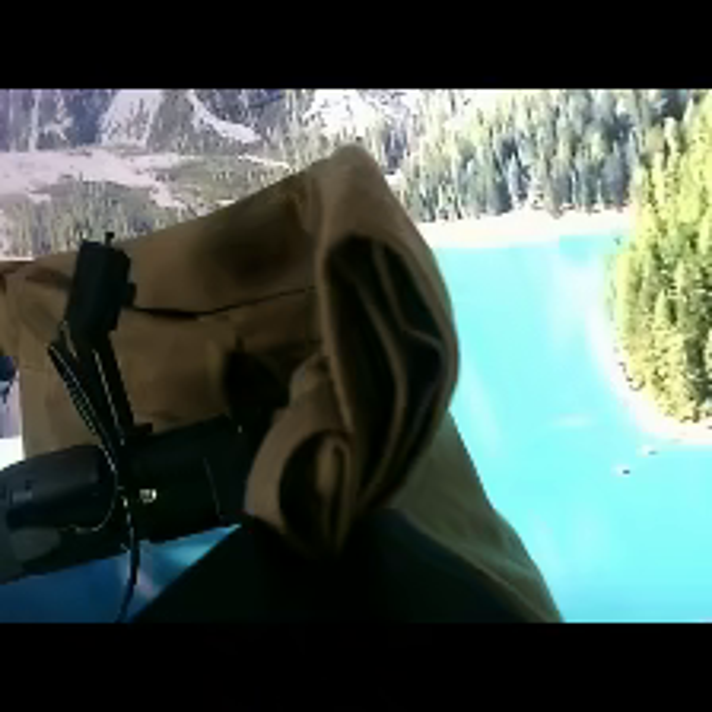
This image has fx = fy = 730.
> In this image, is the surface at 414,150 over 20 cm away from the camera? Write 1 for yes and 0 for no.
1
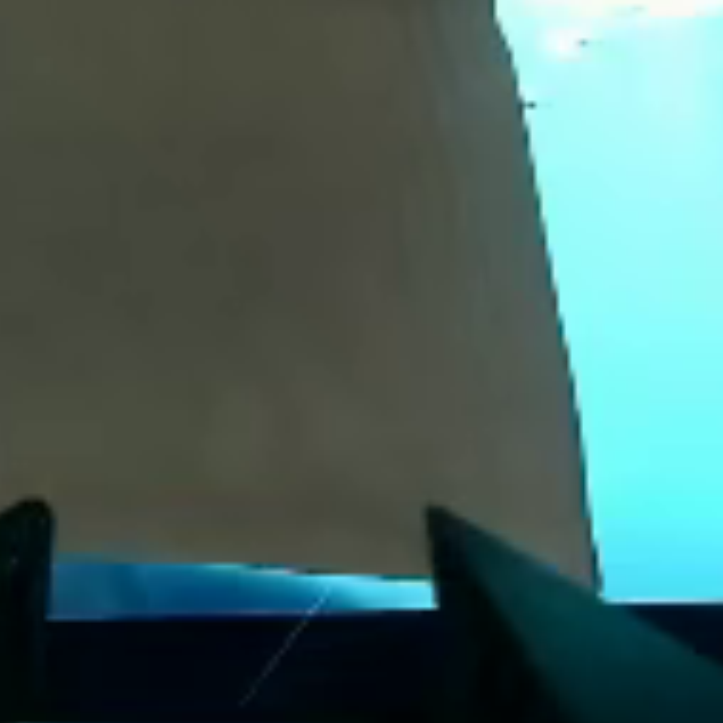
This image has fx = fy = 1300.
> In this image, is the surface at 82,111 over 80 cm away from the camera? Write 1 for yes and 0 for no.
0
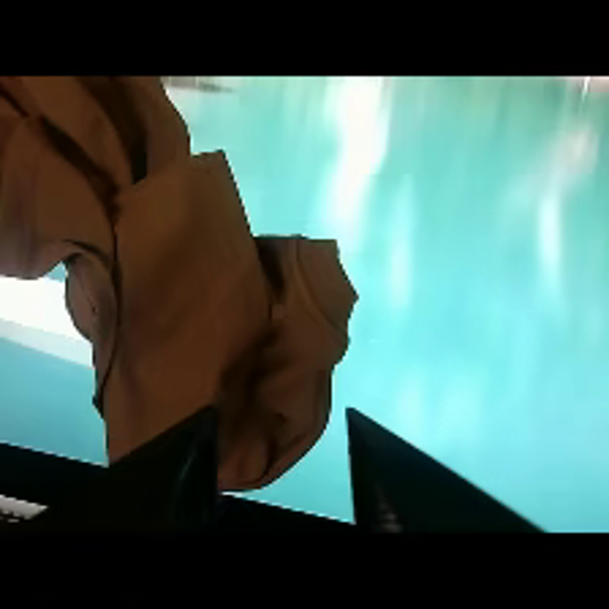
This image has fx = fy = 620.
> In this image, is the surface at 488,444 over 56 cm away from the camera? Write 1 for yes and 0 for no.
0
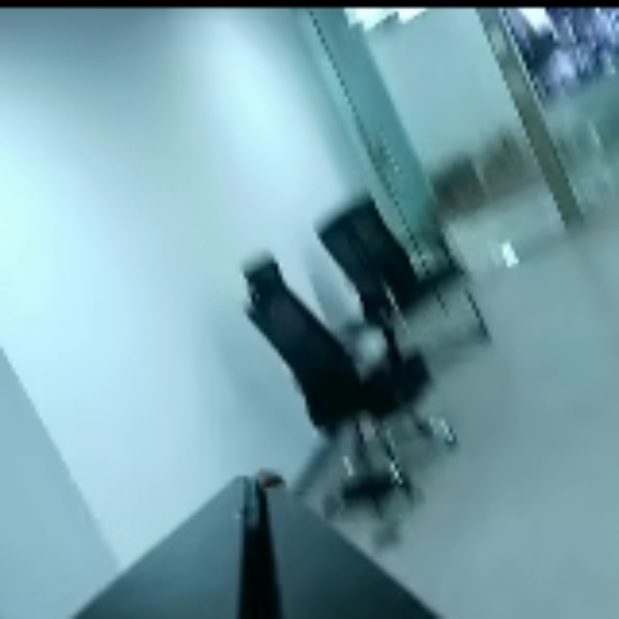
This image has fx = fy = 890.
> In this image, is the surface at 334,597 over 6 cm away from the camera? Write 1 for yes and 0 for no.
1
